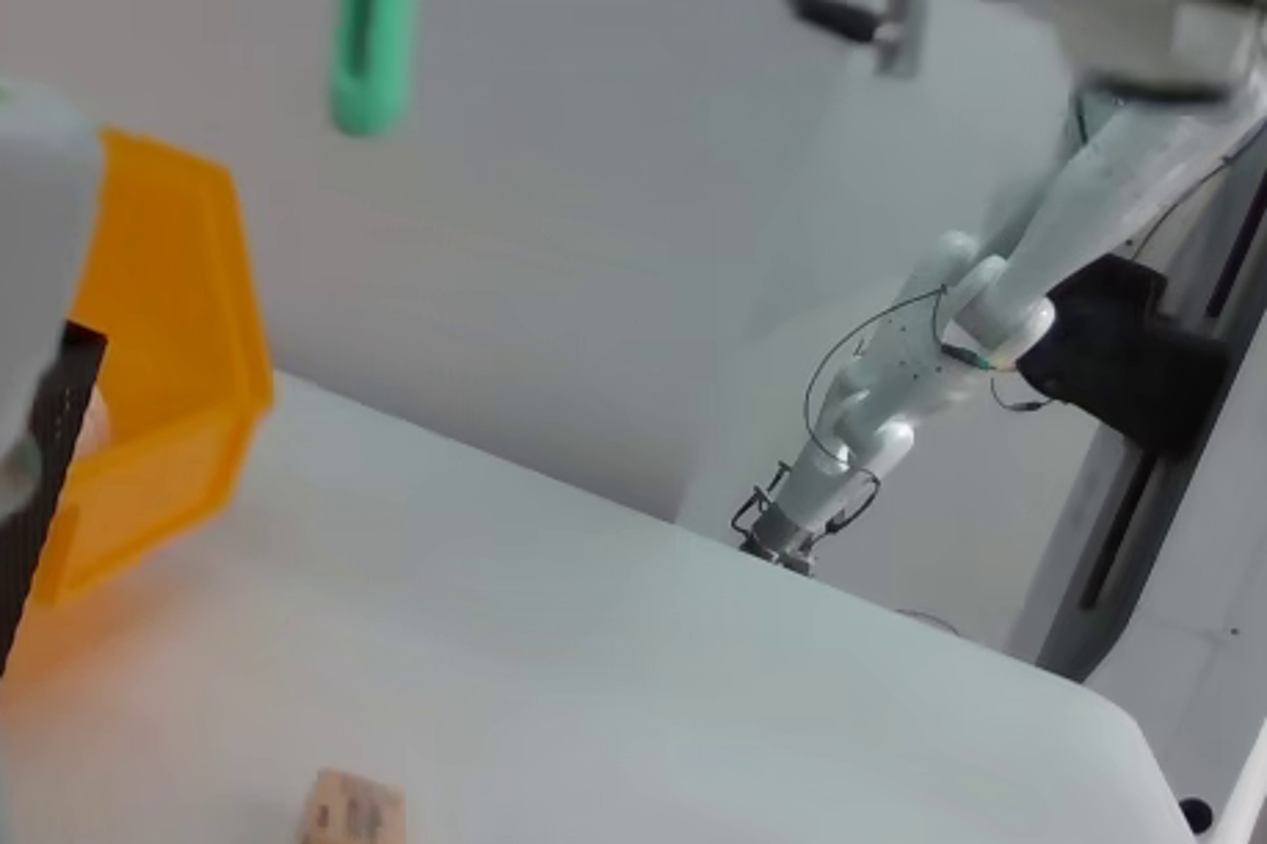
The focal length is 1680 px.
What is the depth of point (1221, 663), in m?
1.887
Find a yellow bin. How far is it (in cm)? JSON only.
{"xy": [167, 293], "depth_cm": 49.5}
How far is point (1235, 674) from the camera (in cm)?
188.4
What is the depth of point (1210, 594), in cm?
187.8
